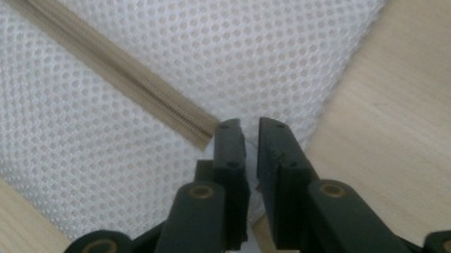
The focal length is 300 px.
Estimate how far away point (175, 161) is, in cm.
9.8
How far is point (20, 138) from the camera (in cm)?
11.3
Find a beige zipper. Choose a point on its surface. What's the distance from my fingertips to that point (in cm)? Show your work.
Where the fingertips would meet: pixel (246, 140), depth ≈ 11.2 cm
Beige zipper: pixel (140, 85), depth ≈ 10.2 cm
Ahead = object depth - fingertip depth = 10.2 - 11.2 = -1.0 cm
Right of the fingertips ≈ -3.7 cm
Down from the fingertips ≈ -1.9 cm
Distance = sqrt(ahead^2 + right^2 + down^2) = sqrt((-1.0)^2 + (-3.7)^2 + (-1.9)^2) = 4.3 cm
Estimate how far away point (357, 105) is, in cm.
11.8
